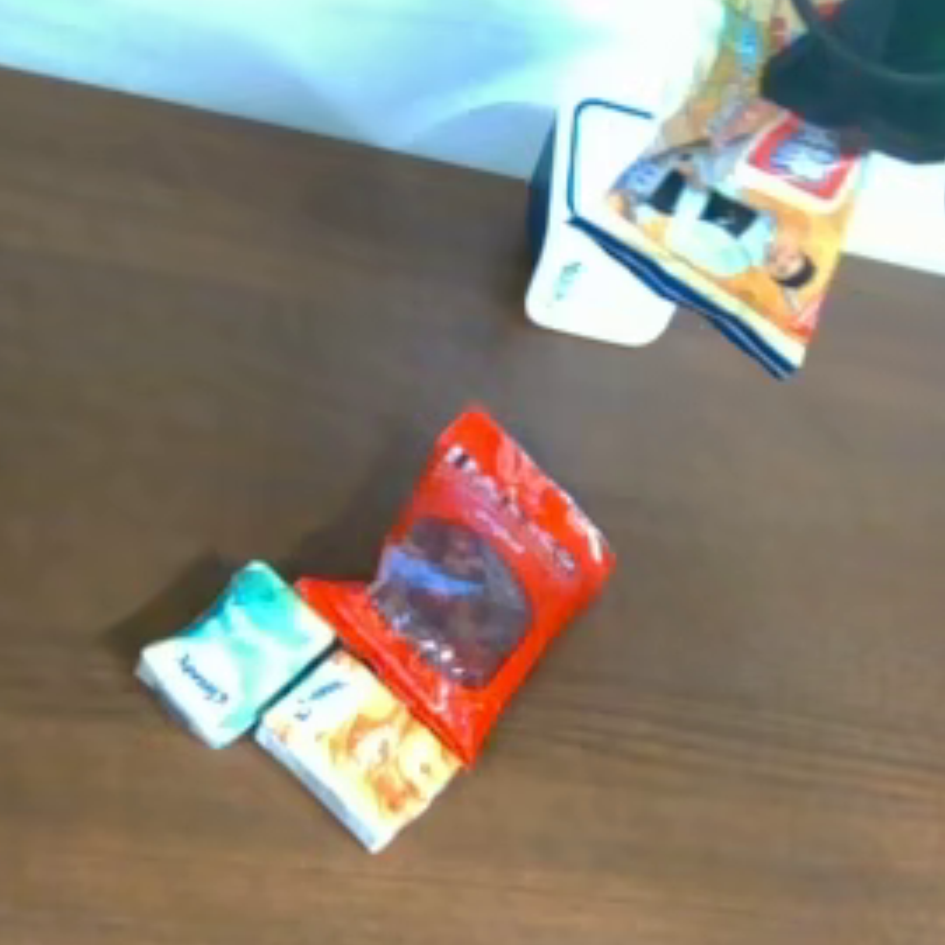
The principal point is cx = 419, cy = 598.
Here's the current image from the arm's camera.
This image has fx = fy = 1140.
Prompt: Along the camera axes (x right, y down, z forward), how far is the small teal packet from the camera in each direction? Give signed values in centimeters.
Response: -8.0, 2.8, 48.7

